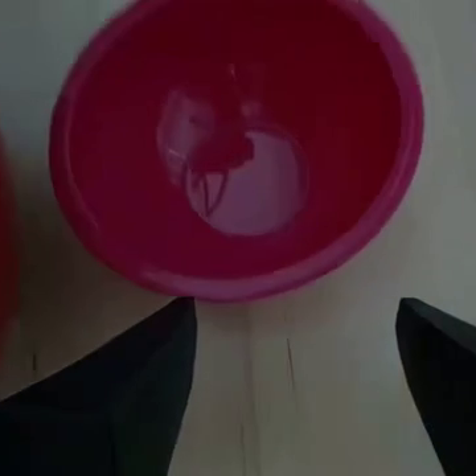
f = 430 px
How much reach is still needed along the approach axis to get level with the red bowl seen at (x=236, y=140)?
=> 8.4 cm.
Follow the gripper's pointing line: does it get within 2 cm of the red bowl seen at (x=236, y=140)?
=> No.
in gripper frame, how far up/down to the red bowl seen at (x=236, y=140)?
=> Up 3.2 cm.
